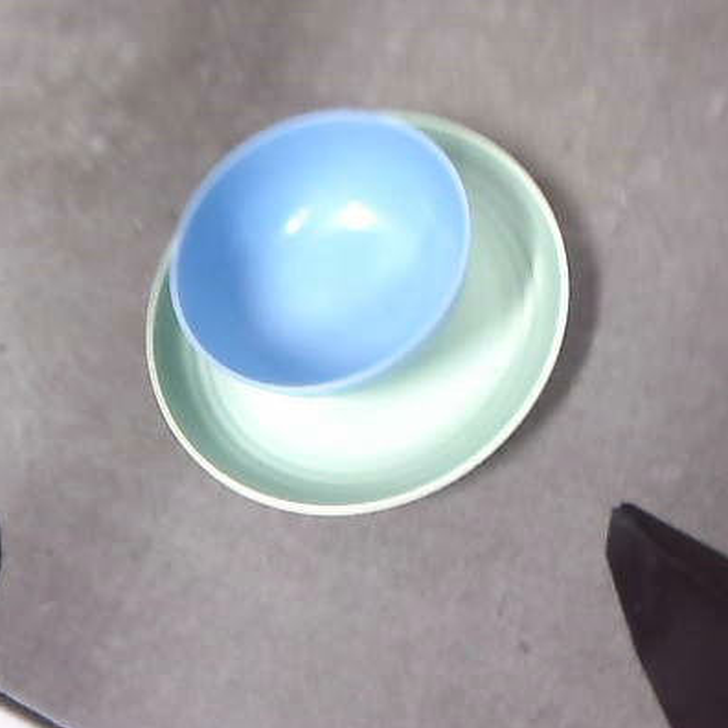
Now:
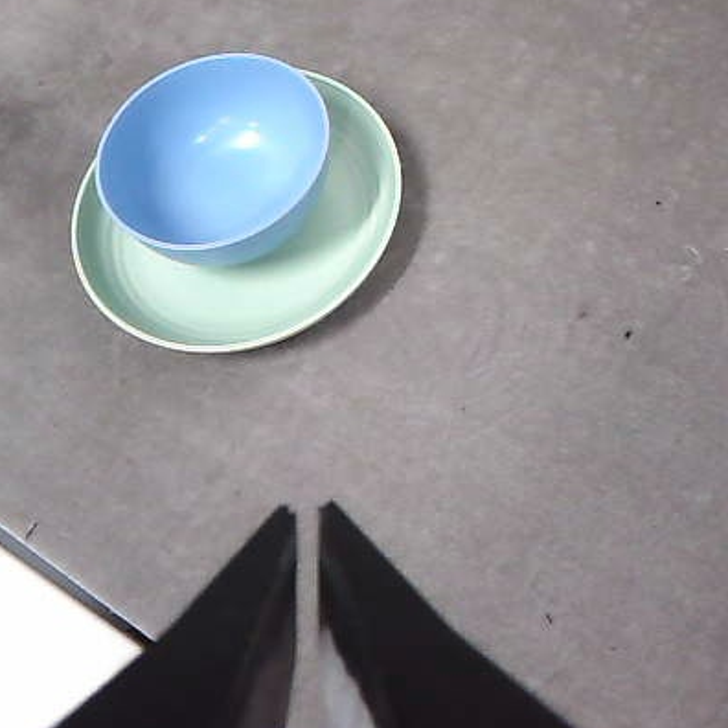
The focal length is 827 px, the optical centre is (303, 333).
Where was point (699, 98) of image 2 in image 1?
[593, 16]
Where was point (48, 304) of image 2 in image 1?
out of view
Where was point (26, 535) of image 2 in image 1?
out of view
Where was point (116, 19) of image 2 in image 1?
out of view
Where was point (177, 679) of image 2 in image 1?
on the gripper
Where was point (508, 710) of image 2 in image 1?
on the gripper
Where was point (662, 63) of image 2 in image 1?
out of view
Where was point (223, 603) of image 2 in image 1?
on the gripper
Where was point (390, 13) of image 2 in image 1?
out of view
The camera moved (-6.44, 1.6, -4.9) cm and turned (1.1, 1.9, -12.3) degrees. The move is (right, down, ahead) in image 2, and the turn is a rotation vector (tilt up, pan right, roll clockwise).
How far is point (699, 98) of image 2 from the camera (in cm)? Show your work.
Match in image 1: (593, 16)
Lens distortion: small
With the camera's turn undone = (593, 16) rotated by (-1.1, -1.9, 12.3) degrees = (619, 102)
Parallax in x = 619 − 699 = -80 px
Pixels from centre = 619 − 303 = 316 px
Depth = (focal length × move right − pixels from centre × move ahead) / parallax = (827 × (-6.44) − 316 × (-4.9)) / (-80) = (-5325.88 − (-1548.4)) / (-80) = -3777.48 / (-80) = 47.2 cm
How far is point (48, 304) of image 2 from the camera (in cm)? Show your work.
Match in image 1: out of view, so can't triangulate
Depth ≈ 51.2 cm
